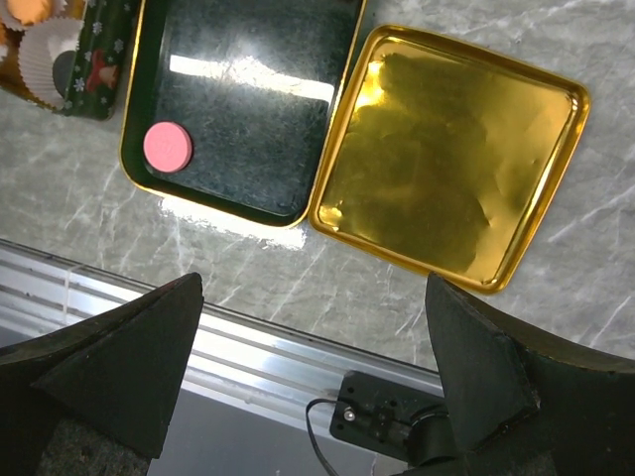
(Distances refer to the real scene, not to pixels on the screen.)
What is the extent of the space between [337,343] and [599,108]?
289 millimetres

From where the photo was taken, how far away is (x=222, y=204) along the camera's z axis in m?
0.351

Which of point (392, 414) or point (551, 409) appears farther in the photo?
point (392, 414)

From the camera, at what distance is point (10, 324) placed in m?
0.429

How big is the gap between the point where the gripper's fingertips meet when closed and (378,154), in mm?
203

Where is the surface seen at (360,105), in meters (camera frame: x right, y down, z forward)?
(0.029, -0.108, 0.322)

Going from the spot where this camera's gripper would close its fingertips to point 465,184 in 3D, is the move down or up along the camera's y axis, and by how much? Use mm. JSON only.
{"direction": "up", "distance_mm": 60}

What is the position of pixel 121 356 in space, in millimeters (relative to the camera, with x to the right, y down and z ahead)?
(-48, 29, 92)

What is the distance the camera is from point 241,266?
368 mm

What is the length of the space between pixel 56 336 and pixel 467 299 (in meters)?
0.105

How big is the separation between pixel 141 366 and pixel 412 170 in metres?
0.267

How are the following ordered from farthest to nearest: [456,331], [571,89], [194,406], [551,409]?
[194,406]
[571,89]
[456,331]
[551,409]

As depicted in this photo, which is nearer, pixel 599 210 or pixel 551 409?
pixel 551 409

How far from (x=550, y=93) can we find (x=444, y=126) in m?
0.081

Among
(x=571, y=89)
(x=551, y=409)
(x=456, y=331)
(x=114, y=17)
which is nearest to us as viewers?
(x=551, y=409)

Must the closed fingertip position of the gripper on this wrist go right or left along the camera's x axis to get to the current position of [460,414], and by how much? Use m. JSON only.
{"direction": "right", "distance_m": 0.044}

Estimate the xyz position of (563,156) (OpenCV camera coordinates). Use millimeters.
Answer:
(183, -61, 297)

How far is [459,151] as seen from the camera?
314 millimetres

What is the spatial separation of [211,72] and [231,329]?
0.782 feet

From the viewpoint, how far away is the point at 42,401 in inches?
2.63

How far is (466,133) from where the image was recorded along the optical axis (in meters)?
0.311

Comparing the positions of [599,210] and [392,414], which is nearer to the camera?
[599,210]

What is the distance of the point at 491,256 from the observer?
0.323 m

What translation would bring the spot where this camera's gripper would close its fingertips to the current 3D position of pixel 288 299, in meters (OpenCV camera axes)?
(-0.029, 0.042, 0.216)

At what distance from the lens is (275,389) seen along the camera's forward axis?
0.383 m

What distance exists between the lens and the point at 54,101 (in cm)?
34.9

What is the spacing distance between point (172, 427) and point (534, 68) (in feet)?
1.554
